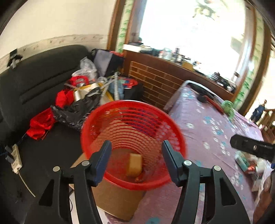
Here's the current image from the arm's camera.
Of point 152,123 and the red basket near 96,124, the one in front from the camera's view is the red basket near 96,124.
Given point 109,96 and the yellow tape roll near 135,164, the farther one from the lens is point 109,96.
Measured from the camera, point 114,45 sits behind point 70,148 by 24in.
Of point 176,75 and point 63,139, the one nearer the lens is point 63,139.
Taking depth into account, the yellow tape roll near 135,164 and point 176,75 are 32in apart.
In the real scene, point 114,45 and the red basket near 96,124 are separated by 50in, point to point.
